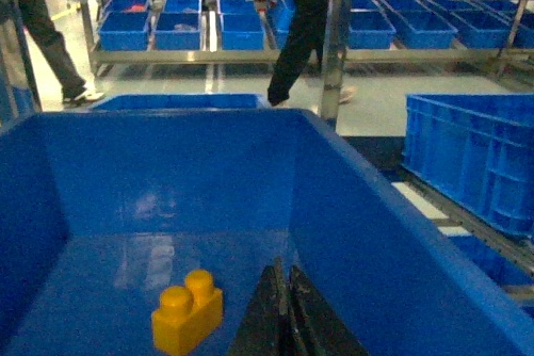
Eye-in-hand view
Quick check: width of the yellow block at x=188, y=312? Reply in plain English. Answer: I'd say 7 centimeters.
